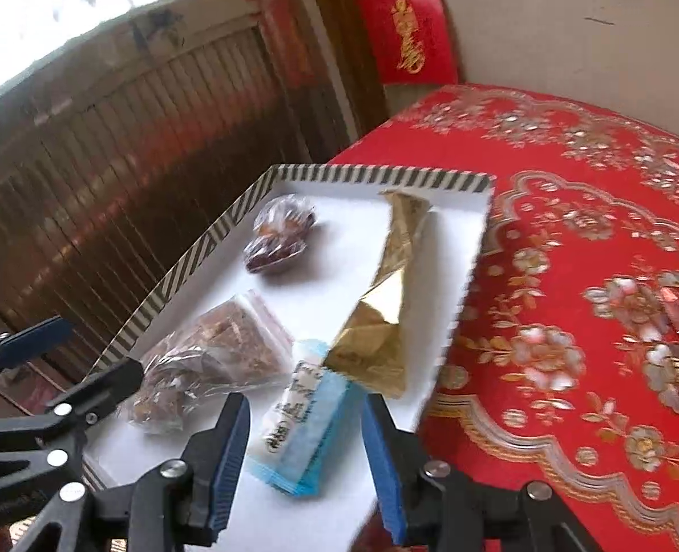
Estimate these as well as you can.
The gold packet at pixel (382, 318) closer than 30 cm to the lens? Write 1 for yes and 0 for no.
1

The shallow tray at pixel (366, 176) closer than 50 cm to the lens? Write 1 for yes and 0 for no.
1

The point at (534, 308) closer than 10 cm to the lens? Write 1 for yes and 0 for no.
0

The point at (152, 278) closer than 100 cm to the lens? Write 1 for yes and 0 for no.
1

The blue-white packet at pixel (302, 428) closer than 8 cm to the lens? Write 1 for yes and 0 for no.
0

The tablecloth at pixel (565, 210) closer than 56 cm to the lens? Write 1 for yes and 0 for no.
1

